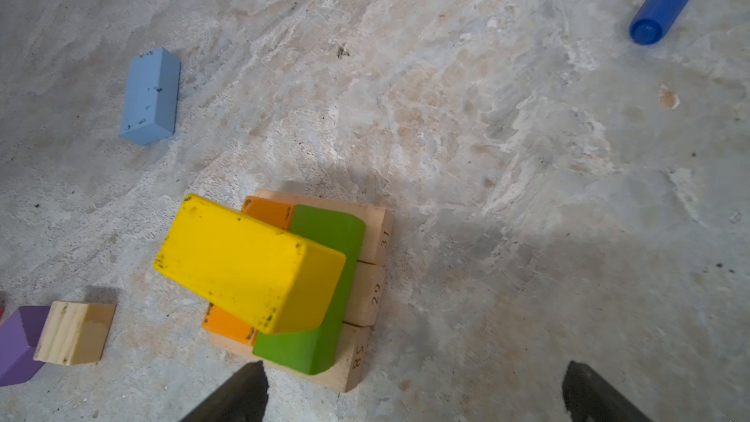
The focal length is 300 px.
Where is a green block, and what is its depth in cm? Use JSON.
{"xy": [303, 351], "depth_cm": 11.8}
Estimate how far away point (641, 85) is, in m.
0.143
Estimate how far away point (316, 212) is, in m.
0.133
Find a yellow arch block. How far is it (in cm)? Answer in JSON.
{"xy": [258, 270], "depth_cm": 9.8}
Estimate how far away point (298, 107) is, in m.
0.191
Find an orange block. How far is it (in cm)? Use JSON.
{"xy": [218, 323], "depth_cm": 13.1}
